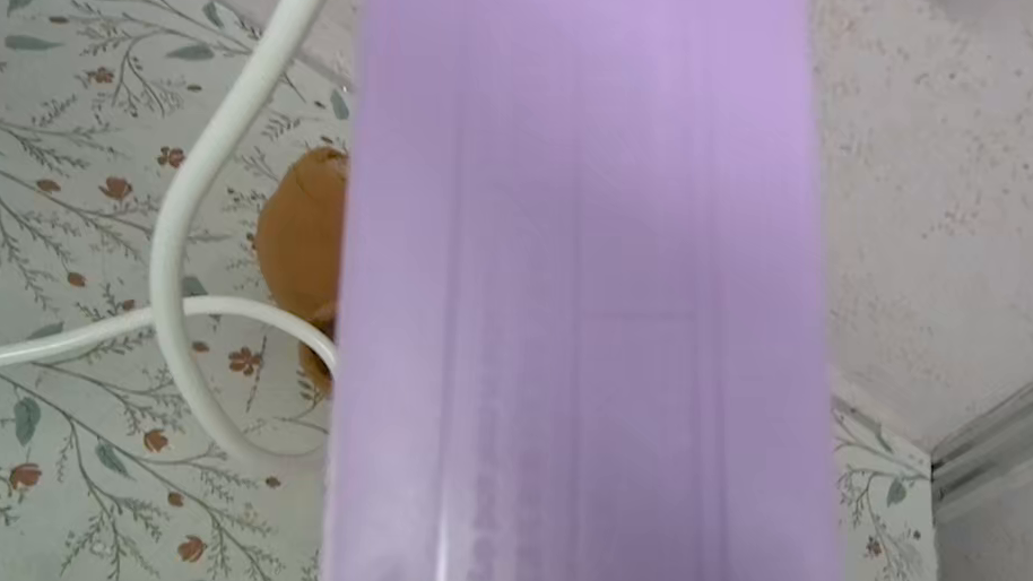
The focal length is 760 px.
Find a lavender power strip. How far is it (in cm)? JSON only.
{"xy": [593, 245], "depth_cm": 8.5}
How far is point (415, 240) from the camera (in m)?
0.084
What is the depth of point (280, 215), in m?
0.415
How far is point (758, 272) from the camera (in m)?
0.085
